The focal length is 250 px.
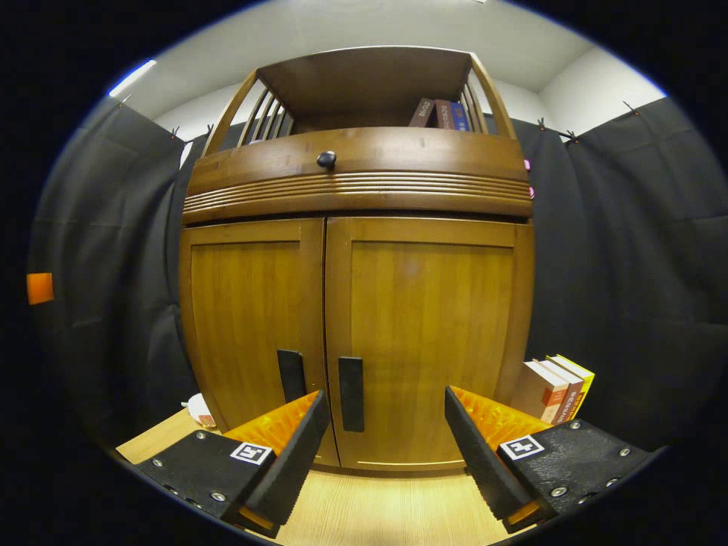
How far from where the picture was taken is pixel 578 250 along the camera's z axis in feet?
2.40

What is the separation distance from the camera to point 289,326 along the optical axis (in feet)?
1.02

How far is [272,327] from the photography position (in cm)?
31.4

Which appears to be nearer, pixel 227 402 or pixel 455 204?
pixel 455 204

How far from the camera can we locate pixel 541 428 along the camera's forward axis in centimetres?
6.5

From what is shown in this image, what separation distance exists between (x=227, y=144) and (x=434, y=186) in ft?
3.67

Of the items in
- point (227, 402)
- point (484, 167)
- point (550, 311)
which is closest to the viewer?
point (484, 167)

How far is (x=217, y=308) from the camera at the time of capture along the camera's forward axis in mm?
323

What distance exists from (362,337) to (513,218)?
10.85 inches

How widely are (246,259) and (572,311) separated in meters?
1.13

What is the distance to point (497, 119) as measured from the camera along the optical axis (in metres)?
0.31

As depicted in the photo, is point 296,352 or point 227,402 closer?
point 296,352

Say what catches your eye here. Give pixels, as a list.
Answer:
- floor [381,516]

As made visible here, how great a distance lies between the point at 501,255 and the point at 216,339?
1.463 feet

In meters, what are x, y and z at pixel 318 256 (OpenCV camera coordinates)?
(-0.058, -0.024, 0.305)

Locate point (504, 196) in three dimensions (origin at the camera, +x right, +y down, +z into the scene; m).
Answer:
(0.187, -0.120, 0.272)

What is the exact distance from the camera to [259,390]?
324mm

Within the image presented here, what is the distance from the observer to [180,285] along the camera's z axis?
32.6cm
